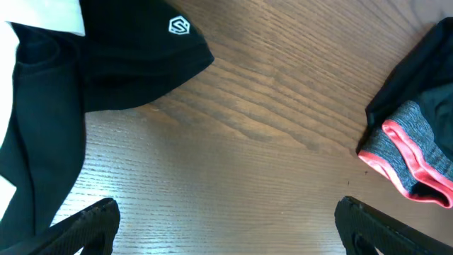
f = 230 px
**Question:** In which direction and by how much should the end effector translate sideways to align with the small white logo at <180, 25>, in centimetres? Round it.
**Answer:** 4 centimetres left.

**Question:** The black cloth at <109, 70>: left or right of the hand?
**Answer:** Left.

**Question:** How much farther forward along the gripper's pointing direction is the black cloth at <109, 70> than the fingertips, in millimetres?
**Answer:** ~99 millimetres.

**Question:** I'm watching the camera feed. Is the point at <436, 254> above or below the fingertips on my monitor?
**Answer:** Below.

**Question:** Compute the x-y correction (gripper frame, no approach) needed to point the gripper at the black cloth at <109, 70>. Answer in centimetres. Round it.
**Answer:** 9 centimetres left, 4 centimetres up.

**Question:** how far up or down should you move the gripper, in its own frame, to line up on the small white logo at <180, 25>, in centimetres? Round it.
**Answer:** 6 centimetres up.

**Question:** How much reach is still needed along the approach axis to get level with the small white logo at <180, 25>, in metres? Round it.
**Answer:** ~0.14 metres.

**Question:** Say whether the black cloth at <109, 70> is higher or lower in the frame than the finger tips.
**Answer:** Higher.

